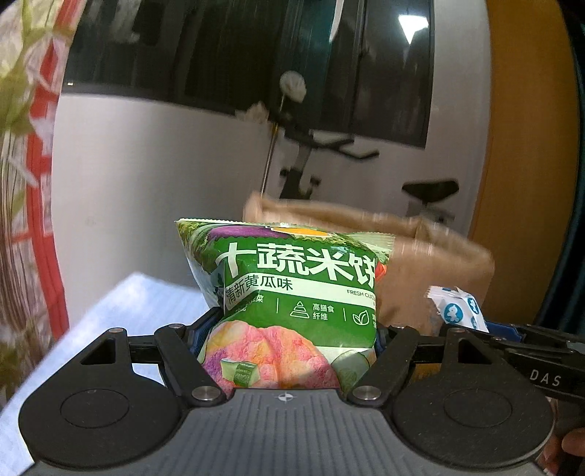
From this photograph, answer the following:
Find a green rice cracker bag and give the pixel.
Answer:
(293, 286)

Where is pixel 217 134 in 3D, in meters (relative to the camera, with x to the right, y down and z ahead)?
(-0.367, -0.569, 1.296)

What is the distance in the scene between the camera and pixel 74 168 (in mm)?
741

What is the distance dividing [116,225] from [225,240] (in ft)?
3.538

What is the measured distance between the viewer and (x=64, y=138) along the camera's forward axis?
0.668 m

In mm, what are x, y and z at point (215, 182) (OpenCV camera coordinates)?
(-386, -325, 1368)

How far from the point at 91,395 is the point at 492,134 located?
855mm

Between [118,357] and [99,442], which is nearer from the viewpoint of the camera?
[99,442]

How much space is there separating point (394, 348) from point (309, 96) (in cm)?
186.7

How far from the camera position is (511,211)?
551 mm

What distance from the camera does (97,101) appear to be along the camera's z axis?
28.58 inches

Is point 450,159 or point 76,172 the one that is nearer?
point 76,172

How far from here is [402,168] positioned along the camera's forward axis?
1.246 metres

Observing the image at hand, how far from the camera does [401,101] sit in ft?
4.058

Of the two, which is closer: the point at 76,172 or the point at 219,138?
the point at 76,172

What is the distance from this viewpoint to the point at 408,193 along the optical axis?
1.011 meters

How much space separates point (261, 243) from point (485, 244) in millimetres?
740

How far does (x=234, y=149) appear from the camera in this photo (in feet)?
4.654
